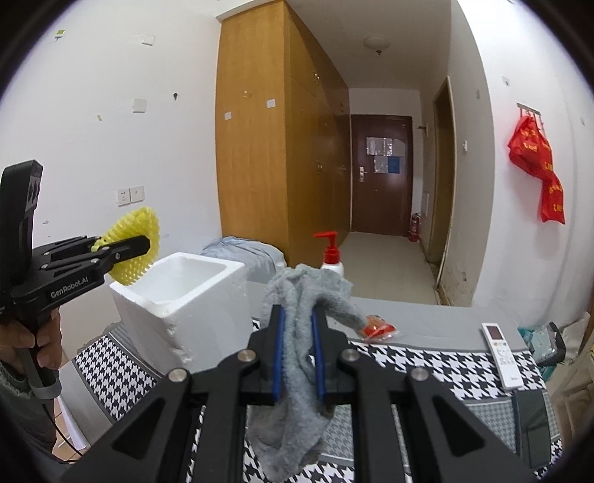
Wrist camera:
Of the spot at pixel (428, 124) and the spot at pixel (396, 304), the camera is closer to the spot at pixel (396, 304).
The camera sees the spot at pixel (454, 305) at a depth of one hundred thirty-six centimetres.
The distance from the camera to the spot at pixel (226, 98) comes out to one hundred thirty-five centimetres.
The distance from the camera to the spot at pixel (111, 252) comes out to fourteen centimetres.
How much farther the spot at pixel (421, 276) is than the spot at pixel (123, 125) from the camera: one hundred forty-two centimetres.
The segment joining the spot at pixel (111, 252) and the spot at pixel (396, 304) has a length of fifty-five centimetres.
